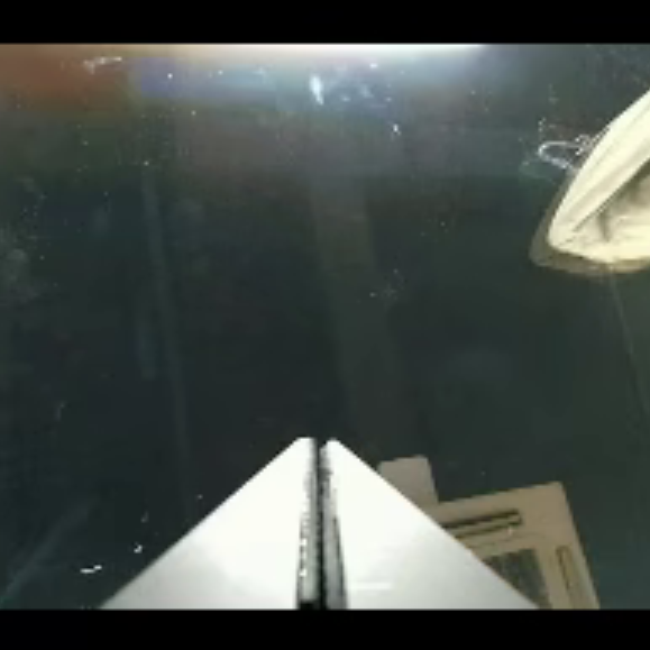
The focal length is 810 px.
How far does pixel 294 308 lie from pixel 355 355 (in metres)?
0.06

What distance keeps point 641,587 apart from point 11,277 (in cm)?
49.6

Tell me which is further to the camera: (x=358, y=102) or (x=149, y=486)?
(x=358, y=102)

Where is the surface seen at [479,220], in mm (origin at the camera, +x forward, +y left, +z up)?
(690, -130, 88)

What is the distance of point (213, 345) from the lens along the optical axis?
1.818 ft

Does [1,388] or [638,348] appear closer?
[1,388]

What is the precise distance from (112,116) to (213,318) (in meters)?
0.17

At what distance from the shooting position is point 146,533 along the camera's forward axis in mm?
486

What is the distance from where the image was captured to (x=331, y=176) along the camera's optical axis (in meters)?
0.65

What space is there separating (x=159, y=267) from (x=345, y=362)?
14.8 centimetres

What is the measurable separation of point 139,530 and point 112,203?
231mm

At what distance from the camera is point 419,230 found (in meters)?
0.66

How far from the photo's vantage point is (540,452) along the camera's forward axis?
61.7 centimetres

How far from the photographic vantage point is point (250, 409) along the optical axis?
0.54 meters

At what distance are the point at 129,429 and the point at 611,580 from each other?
0.36 m

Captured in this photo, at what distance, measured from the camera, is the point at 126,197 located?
0.57m

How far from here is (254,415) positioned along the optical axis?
543 millimetres

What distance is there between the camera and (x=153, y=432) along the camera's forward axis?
0.51 meters

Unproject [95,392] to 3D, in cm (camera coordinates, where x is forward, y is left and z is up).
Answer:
(51.0, 14.7, -4.3)

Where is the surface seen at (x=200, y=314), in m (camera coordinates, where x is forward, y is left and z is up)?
(0.560, 0.087, 0.007)
